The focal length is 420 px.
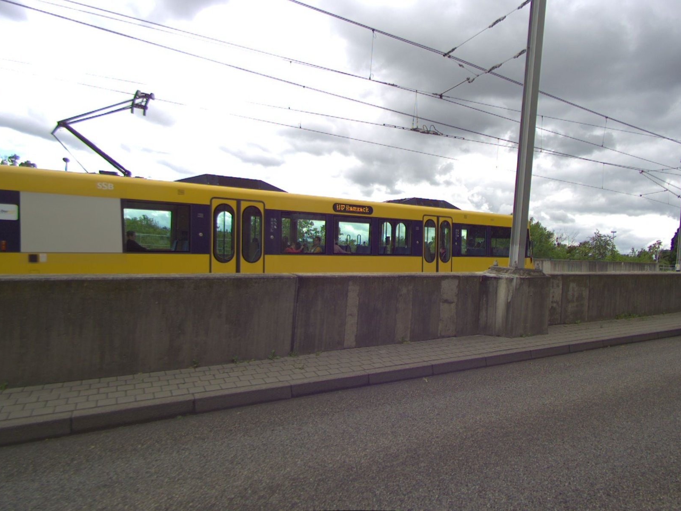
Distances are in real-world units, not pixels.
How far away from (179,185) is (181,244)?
147cm

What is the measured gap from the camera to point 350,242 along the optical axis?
42.9 ft

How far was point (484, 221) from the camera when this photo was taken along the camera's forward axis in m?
16.4

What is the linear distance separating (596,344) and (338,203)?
784 centimetres

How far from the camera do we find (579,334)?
7.45 metres

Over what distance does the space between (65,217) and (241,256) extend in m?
3.95

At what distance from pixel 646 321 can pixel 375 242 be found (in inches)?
319

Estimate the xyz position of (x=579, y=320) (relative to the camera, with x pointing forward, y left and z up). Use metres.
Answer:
(8.74, -5.13, -1.33)

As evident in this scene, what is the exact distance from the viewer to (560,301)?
8.63m

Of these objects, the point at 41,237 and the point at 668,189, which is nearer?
the point at 41,237

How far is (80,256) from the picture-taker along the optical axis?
372 inches

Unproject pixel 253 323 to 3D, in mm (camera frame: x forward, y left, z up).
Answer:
(5434, 1119, -838)

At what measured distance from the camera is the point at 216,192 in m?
11.0

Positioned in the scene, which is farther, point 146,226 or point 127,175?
point 146,226

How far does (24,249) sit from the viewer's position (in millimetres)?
9146

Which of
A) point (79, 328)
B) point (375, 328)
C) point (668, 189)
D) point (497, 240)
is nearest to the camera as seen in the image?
point (79, 328)

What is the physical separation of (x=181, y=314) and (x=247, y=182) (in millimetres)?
7279

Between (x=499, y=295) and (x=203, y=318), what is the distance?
497 centimetres

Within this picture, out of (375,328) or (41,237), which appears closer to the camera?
(375,328)

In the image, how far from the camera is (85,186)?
9456 mm

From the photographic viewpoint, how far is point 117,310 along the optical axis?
15.4ft

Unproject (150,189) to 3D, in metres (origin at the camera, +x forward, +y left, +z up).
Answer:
(10.14, 4.49, 1.50)

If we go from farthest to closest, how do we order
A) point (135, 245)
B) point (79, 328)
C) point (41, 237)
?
point (135, 245), point (41, 237), point (79, 328)
